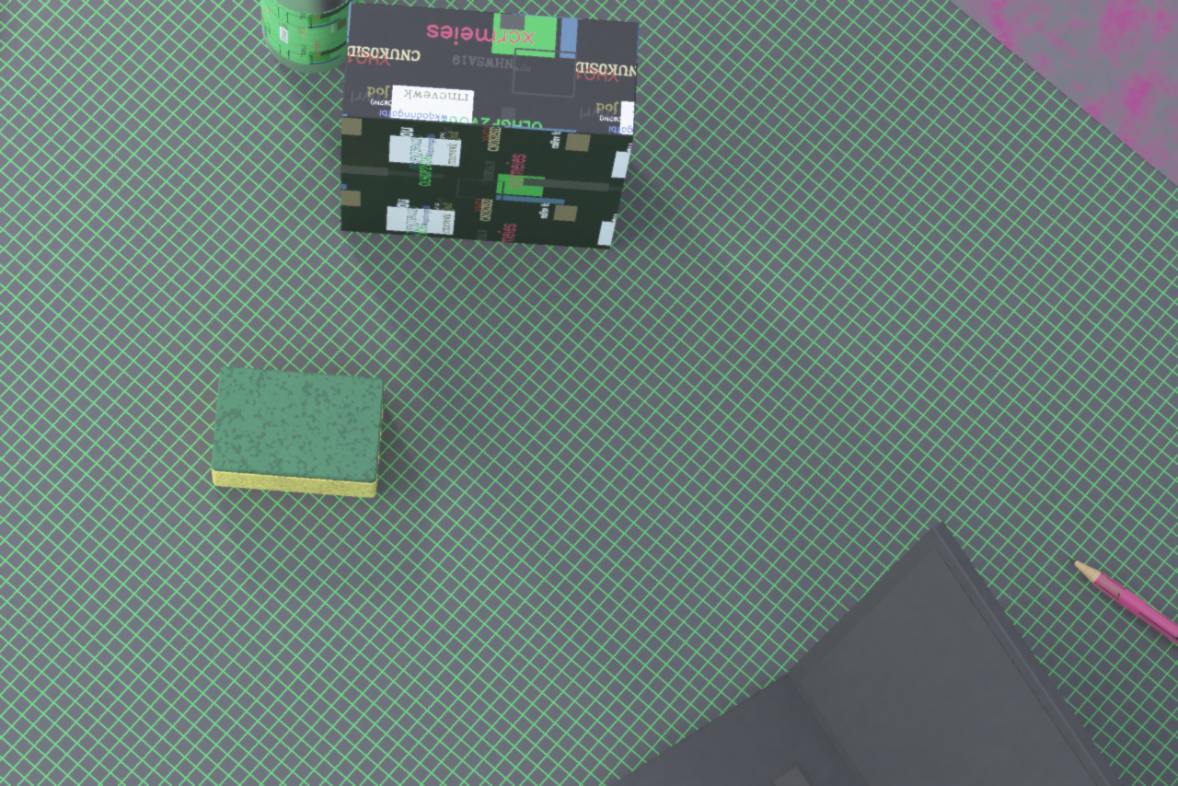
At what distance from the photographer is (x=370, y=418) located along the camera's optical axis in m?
2.292

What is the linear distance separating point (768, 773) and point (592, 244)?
0.327 metres

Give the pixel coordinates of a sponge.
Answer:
[297, 432]

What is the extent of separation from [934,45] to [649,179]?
19.2cm

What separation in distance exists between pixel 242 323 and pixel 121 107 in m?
0.151

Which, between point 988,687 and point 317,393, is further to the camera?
point 317,393

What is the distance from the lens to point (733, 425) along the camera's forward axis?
7.697ft

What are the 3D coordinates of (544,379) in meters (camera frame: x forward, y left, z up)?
(2.347, 0.026, 0.008)

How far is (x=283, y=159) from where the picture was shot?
2.373 metres

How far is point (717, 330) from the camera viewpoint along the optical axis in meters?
2.361

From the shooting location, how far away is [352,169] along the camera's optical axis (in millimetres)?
2255

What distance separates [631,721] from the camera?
7.532 ft

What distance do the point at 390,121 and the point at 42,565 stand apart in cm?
34.2

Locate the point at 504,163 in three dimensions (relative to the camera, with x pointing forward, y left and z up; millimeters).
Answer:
(2230, 46, 127)

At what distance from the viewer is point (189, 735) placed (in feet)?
7.475

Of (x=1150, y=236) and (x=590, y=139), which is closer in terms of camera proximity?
(x=590, y=139)

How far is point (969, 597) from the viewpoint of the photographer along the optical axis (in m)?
2.107
